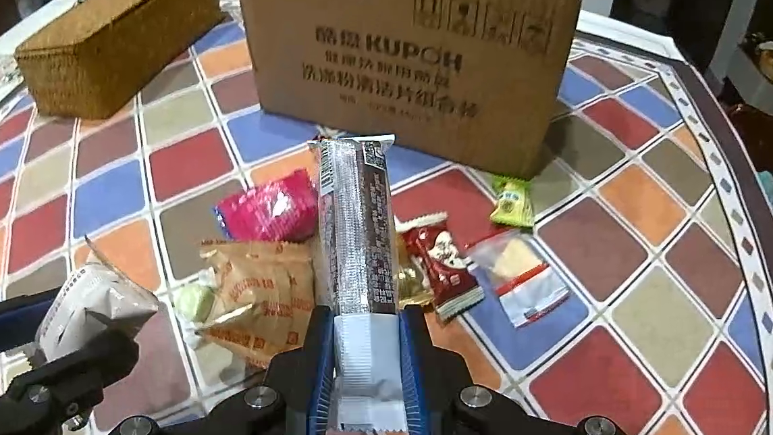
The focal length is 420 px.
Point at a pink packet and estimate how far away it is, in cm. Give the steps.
Position in the image: (268, 211)
Endpoints: (259, 185), (281, 241)
Size in pixels = √((281 - 259)² + (241 - 185)²) = 60 px
Actual size ≈ 3.8 cm
Depth = focal length × actual size / size in pixels = 420 × 3.8 / 60 = 26.6 cm
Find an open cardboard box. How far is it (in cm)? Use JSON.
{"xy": [400, 72], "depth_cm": 26.8}
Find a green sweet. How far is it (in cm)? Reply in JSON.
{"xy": [511, 201], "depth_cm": 26.8}
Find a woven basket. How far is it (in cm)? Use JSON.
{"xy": [124, 45], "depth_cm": 36.2}
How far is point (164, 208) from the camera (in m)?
0.287
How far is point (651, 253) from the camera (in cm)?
25.0
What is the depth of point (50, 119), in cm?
38.4
